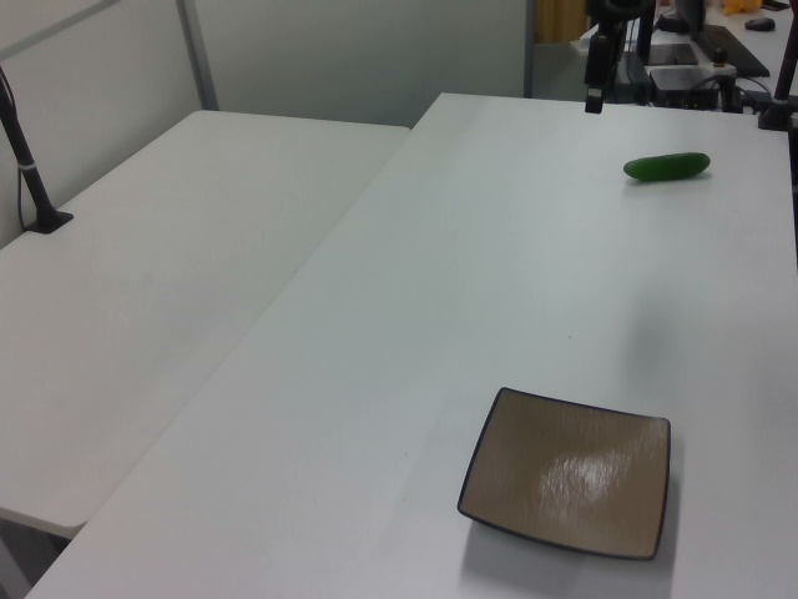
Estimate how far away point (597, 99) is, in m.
0.99
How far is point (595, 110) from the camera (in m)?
1.01
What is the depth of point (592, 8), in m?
0.96
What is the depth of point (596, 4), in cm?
95.2
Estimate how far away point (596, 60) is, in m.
0.95
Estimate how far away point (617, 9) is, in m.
0.94
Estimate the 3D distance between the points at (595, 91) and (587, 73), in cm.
4.1
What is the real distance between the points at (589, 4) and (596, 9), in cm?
1.5
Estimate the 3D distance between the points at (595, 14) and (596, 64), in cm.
6.4
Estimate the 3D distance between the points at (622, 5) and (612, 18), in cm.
1.8
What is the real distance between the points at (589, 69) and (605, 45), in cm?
3.4
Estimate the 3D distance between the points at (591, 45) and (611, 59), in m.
0.05
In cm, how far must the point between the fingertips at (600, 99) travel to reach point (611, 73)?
4.9
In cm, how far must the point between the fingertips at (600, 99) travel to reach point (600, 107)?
5.0
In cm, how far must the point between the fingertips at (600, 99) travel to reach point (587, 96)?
5.4
